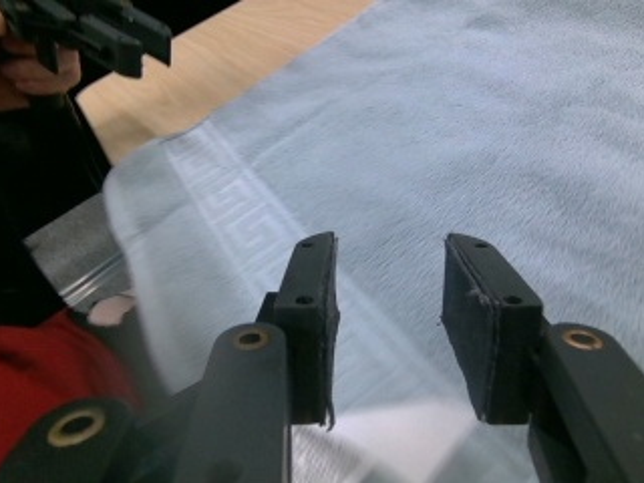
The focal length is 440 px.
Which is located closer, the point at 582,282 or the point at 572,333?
the point at 572,333

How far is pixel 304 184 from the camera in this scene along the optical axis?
0.277m

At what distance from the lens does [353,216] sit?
0.791 feet

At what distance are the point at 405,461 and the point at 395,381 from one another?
0.031 m

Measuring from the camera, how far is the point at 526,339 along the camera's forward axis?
0.234ft

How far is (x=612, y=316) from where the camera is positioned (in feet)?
0.502

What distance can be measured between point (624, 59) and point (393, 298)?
0.672ft

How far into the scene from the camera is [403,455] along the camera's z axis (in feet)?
0.514

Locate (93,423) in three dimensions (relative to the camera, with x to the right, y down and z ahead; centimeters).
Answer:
(-2.9, 2.3, 5.8)

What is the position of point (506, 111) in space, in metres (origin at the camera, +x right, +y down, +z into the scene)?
(0.109, -0.077, 0.252)

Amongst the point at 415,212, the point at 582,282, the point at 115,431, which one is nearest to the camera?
the point at 115,431

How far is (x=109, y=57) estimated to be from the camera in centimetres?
28.0

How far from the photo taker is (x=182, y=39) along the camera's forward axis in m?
0.550

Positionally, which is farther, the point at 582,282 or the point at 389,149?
the point at 389,149

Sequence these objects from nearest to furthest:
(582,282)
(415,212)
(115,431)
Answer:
1. (115,431)
2. (582,282)
3. (415,212)

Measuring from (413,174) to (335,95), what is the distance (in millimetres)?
119

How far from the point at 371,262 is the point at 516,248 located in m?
0.067

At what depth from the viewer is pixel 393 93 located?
0.306 metres

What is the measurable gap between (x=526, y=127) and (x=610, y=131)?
42 mm

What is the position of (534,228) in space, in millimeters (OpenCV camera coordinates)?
(95, -6, 189)

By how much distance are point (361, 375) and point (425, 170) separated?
0.402ft

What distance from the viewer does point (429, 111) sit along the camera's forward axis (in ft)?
0.913
